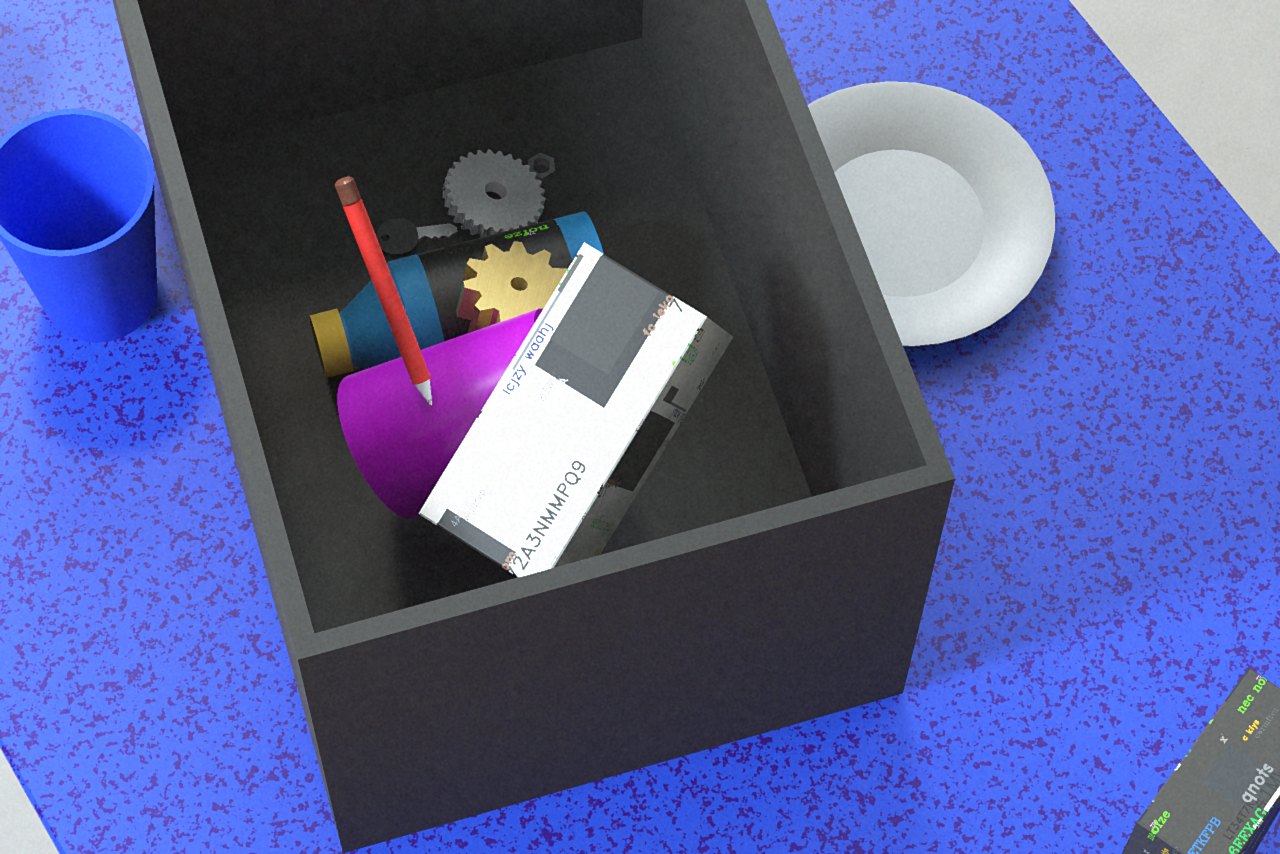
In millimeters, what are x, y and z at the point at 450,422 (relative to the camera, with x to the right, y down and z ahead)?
(-82, -2, 1283)

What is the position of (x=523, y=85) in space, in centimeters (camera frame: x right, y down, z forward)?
(-5.8, -17.0, 148.1)

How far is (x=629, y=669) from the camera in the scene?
1.21 metres

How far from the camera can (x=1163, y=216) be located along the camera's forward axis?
145.4cm

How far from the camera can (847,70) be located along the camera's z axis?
149.1 cm

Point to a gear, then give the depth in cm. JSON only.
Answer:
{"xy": [506, 285], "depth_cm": 132.9}

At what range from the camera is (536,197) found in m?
1.44

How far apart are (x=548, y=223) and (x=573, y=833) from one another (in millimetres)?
285

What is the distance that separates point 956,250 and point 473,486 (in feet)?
1.12

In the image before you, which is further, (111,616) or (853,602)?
(111,616)

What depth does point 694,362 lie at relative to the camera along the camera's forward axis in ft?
4.00

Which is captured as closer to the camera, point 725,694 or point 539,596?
point 539,596

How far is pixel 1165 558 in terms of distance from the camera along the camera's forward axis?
1.37 m

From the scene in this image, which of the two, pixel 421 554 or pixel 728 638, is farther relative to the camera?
pixel 421 554

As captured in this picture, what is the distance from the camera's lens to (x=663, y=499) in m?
1.38

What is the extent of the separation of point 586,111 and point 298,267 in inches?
6.50

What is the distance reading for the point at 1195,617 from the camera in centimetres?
135.7

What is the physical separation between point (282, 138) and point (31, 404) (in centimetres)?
18.4
